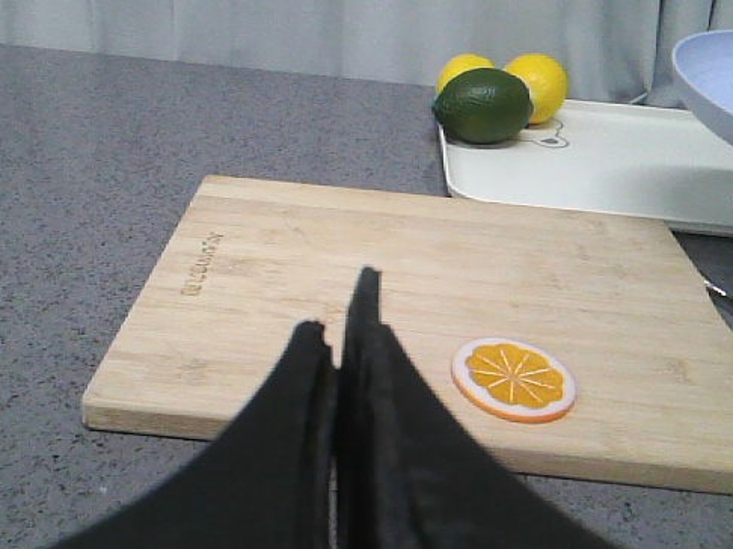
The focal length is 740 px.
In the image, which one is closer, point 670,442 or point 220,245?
point 670,442

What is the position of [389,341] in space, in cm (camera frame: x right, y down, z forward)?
(0.3, 1.0, 11.2)

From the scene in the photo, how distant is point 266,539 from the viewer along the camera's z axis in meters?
0.06

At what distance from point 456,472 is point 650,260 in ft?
1.46

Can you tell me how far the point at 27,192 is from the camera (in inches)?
20.70

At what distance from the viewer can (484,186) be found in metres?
0.60

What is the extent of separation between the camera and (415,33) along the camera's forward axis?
803 mm

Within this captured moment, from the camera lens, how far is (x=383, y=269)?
44.7 cm

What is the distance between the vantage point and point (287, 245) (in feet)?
1.51

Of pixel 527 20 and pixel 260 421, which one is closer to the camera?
pixel 260 421

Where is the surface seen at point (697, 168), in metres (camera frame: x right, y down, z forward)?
(0.300, -0.097, 0.676)

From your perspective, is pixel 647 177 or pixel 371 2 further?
pixel 371 2

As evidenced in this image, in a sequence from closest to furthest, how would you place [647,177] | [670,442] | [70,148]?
[670,442]
[70,148]
[647,177]

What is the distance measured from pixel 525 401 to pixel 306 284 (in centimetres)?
14.1

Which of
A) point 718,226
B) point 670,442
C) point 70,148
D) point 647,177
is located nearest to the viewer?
point 670,442

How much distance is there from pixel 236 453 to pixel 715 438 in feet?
1.06

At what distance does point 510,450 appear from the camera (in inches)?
13.08

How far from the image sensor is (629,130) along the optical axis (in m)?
0.74

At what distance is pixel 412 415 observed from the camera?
0.09 meters

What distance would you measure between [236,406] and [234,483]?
26.9cm

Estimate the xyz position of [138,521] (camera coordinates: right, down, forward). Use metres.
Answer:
(-0.020, 0.021, 0.065)

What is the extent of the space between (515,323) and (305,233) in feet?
0.48

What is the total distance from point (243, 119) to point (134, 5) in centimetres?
22.5
